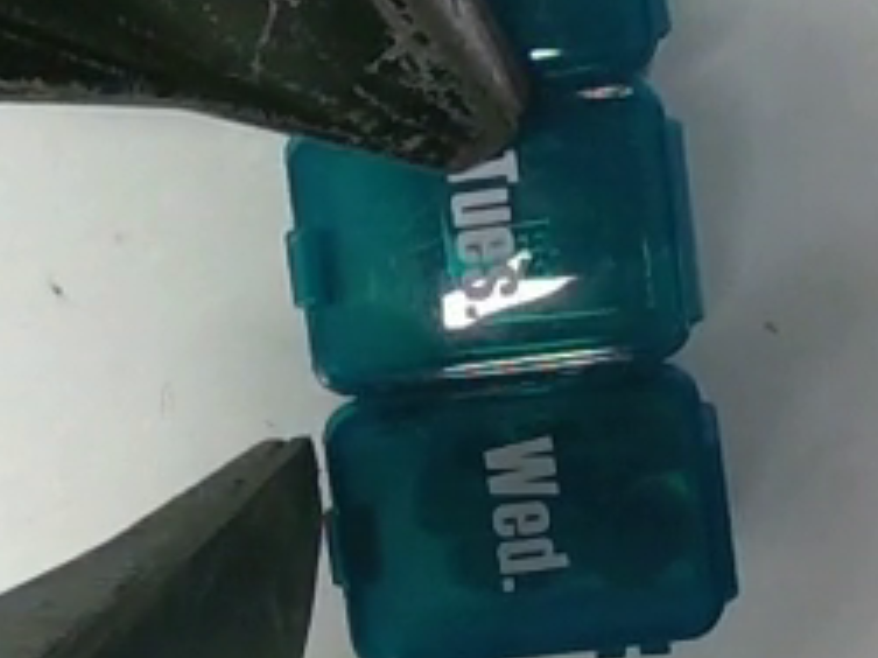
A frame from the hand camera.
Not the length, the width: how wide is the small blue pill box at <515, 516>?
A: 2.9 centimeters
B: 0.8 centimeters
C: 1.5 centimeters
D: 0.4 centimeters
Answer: A
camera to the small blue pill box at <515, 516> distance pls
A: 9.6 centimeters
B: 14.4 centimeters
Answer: B
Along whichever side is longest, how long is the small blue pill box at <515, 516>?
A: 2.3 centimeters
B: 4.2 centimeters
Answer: B
